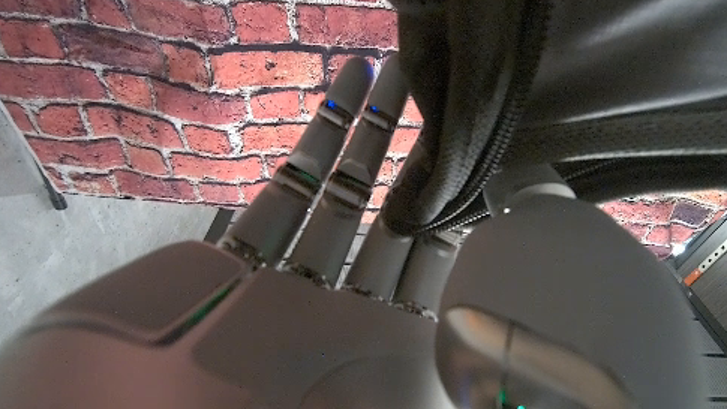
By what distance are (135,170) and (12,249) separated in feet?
0.94

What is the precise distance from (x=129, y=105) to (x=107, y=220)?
0.50m

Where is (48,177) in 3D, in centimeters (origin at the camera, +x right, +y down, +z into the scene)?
(-68.5, -5.4, 82.7)

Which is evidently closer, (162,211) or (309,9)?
(309,9)

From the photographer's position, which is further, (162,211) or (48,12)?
(162,211)

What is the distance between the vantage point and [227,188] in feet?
2.64

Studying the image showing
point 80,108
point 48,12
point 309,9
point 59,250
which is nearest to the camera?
point 309,9

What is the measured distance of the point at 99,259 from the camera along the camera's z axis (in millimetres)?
1056

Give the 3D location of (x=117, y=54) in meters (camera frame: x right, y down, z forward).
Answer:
(-0.435, -0.248, 0.662)

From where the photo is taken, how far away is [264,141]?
725 mm

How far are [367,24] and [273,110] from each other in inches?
9.29

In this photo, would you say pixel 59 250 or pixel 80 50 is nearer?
pixel 80 50

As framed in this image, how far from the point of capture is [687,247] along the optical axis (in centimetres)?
174.2

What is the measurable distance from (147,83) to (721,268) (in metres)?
2.53

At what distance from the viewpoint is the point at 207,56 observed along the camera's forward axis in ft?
1.99

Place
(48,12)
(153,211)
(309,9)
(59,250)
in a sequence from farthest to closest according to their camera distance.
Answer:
1. (153,211)
2. (59,250)
3. (48,12)
4. (309,9)

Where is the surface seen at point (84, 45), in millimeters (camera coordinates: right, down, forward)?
(-492, -262, 668)

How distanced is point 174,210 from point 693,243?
2.68 m

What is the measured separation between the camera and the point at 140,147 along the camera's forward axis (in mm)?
764

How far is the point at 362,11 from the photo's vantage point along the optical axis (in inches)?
22.63

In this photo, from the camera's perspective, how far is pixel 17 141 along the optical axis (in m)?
0.77

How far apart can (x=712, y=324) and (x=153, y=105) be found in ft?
8.35

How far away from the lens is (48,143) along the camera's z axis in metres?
0.77
